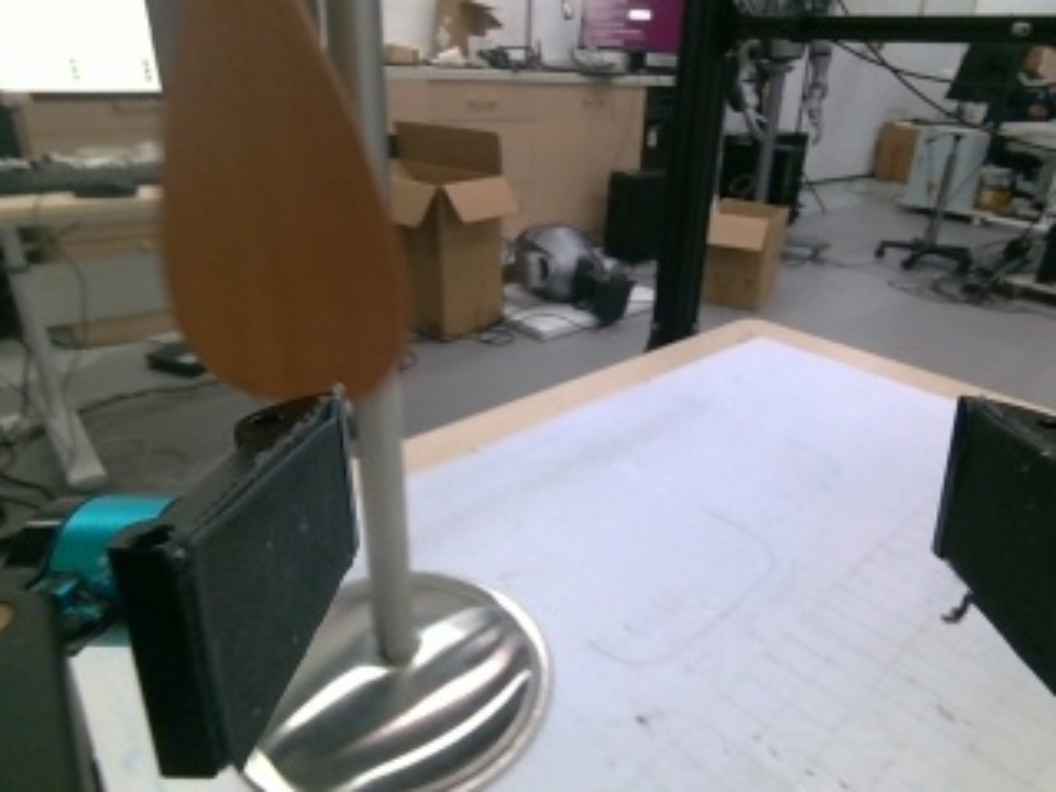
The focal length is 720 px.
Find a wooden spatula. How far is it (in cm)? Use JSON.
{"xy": [278, 245], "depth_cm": 17.9}
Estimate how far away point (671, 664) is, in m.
0.355
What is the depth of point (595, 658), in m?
0.355
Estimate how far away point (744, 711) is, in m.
0.331
